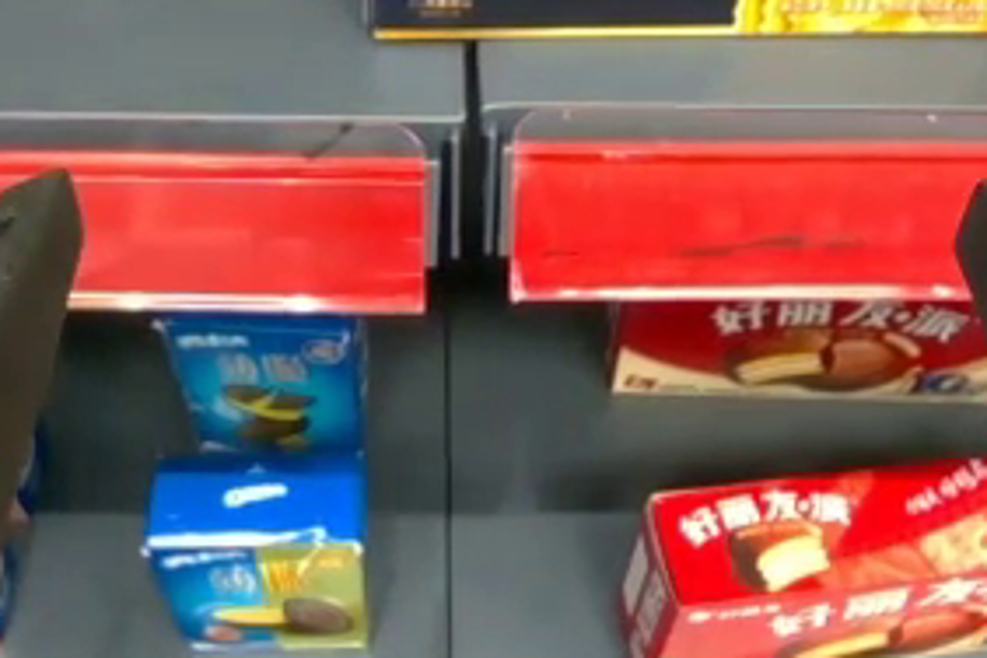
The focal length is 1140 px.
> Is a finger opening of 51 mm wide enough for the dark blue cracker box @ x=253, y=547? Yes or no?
no
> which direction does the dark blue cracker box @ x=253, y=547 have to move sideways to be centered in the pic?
right
